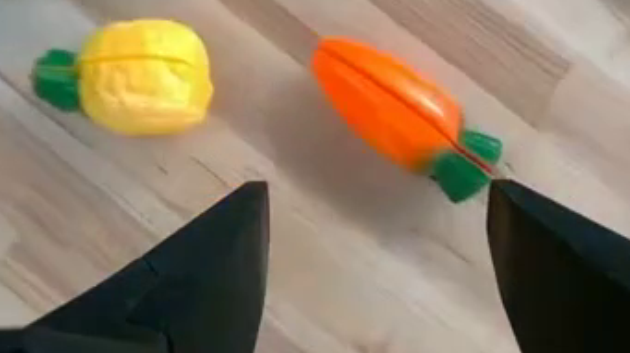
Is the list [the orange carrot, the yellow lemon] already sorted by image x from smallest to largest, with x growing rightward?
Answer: no
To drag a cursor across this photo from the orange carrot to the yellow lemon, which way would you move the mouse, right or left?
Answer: left
